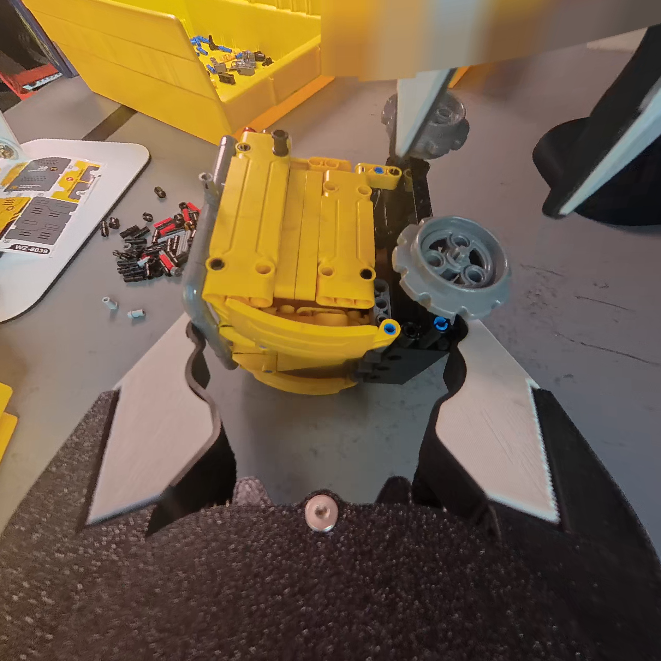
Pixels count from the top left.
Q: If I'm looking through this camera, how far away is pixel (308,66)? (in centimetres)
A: 29.9 centimetres
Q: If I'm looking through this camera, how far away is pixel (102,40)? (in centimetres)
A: 27.5 centimetres
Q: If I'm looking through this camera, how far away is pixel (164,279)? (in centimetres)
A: 22.3 centimetres
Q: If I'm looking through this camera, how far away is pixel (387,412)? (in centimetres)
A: 16.7 centimetres
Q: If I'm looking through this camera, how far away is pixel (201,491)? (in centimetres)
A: 6.5 centimetres
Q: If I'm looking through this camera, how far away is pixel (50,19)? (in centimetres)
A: 29.9 centimetres
